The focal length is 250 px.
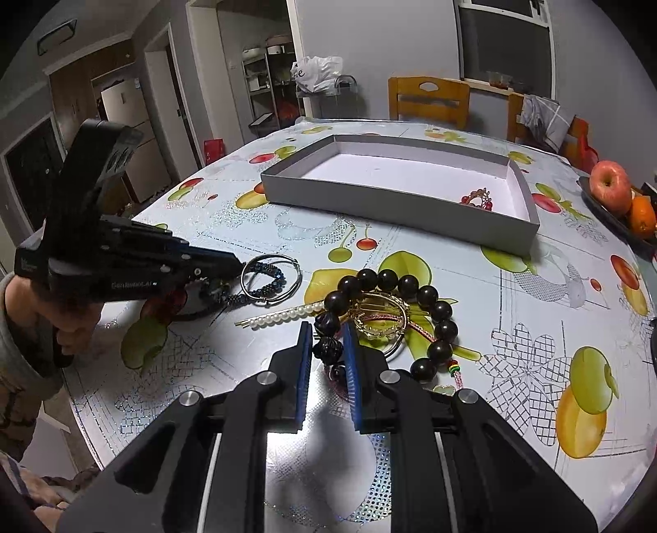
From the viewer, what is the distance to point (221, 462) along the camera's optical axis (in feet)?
0.143

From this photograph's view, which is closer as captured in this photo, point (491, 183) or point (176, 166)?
point (491, 183)

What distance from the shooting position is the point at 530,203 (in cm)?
18.2

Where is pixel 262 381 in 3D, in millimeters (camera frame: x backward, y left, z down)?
(-77, 21, 38)

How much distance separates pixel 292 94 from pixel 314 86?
5.053ft

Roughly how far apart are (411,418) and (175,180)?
3.861m

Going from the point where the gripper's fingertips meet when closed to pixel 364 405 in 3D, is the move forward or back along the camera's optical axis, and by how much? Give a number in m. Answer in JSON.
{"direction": "back", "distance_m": 0.059}

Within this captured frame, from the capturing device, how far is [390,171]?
12.75 inches

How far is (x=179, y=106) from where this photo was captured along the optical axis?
2420 millimetres

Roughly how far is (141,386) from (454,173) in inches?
16.71

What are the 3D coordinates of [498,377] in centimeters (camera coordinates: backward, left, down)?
(-11.2, -10.1, 6.3)

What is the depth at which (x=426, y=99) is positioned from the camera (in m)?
0.975

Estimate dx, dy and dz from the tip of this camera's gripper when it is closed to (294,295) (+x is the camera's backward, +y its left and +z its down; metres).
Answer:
(-0.054, 0.024, -0.017)

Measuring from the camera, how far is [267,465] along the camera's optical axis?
0.096m

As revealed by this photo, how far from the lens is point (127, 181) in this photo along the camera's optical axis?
95.78 inches

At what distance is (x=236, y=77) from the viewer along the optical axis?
75.06 inches

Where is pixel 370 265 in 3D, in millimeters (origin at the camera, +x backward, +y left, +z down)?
(-195, -35, -2)

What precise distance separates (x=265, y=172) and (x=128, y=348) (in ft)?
0.789

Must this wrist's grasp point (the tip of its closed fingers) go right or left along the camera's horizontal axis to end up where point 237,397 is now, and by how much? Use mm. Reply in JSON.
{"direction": "left", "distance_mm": 29}

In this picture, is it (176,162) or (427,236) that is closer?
(427,236)

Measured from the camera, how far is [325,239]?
22.8 centimetres

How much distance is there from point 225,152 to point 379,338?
251.5cm

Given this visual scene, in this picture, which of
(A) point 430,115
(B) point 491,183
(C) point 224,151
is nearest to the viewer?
(B) point 491,183

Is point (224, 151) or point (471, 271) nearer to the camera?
point (471, 271)

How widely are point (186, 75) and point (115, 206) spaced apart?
6.344ft

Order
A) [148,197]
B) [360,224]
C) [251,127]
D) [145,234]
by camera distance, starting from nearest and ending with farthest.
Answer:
[145,234] → [360,224] → [251,127] → [148,197]

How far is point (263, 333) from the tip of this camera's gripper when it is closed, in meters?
0.053
